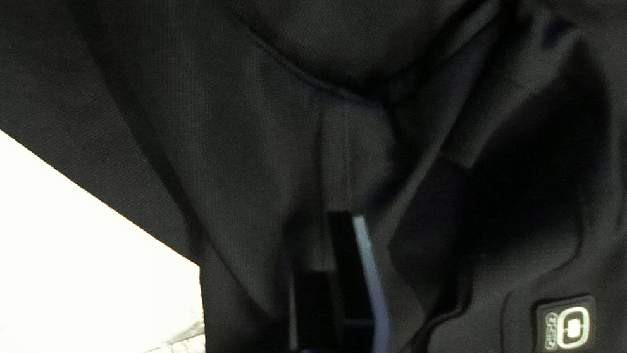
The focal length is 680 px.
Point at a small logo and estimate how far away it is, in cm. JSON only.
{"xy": [565, 317], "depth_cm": 24.4}
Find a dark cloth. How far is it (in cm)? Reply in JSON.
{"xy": [536, 70], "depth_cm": 18.9}
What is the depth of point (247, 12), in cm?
18.8
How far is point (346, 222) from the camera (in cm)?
13.4
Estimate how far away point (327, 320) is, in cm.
11.9
